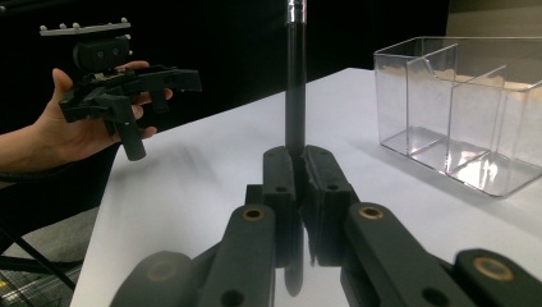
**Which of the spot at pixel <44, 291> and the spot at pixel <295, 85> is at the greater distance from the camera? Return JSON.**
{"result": "spot at pixel <44, 291>"}

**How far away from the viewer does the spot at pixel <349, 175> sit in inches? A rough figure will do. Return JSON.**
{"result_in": 11}

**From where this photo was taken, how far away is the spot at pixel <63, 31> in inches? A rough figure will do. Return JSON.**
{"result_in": 11}

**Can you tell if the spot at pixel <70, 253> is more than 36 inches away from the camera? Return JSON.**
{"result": true}

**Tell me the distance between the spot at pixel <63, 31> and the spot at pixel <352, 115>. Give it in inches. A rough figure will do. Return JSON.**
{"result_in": 14}

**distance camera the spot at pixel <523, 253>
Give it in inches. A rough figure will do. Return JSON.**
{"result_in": 6}

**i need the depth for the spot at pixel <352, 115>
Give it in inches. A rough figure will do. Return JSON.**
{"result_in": 15}

